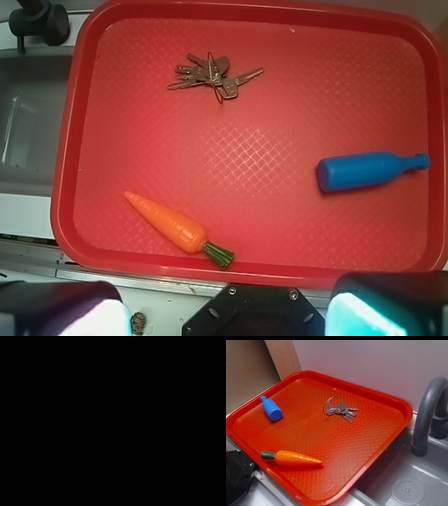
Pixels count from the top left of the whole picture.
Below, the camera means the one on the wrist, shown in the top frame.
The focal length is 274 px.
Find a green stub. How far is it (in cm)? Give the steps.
Location: (219, 255)
Endpoints: (203, 249), (230, 262)
Apparent span = sqrt((230 - 203)^2 + (262 - 249)^2) = 30 px
True span: about 3.1 cm
Distance from the camera = focal length * true span / apparent span = 274 * 3.1 / 30 = 28.3 cm
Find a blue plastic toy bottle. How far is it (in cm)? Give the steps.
Location: (369, 170)
Endpoints: (371, 153), (376, 186)
Apparent span = sqrt((376 - 371)^2 + (186 - 153)^2) = 33 px
True span: about 3.3 cm
Distance from the camera = focal length * true span / apparent span = 274 * 3.3 / 33 = 27.4 cm
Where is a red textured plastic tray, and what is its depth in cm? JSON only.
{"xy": [240, 246], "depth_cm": 28.6}
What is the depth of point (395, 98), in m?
0.292
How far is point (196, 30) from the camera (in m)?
0.306
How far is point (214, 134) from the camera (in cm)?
29.6
